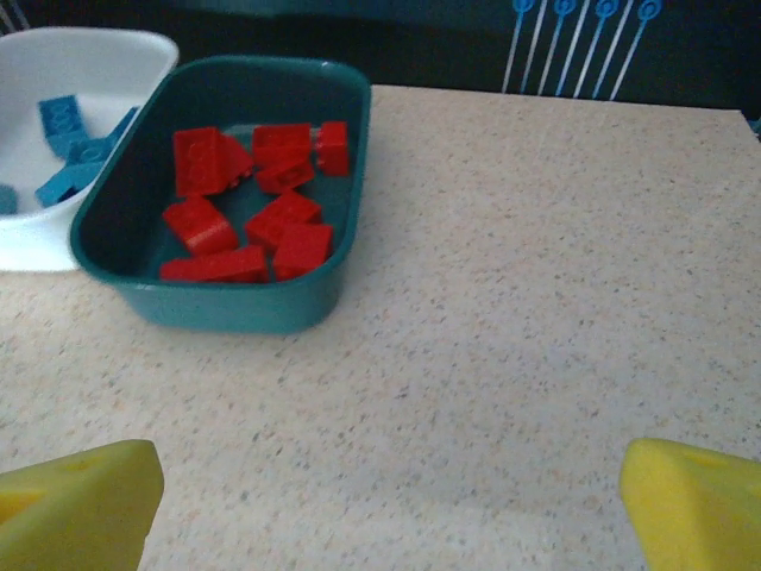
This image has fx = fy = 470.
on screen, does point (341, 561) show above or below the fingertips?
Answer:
below
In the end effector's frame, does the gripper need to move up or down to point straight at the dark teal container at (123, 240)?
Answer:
down
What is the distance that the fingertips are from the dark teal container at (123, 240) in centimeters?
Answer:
28.1
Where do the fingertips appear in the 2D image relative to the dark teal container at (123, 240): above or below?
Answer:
below
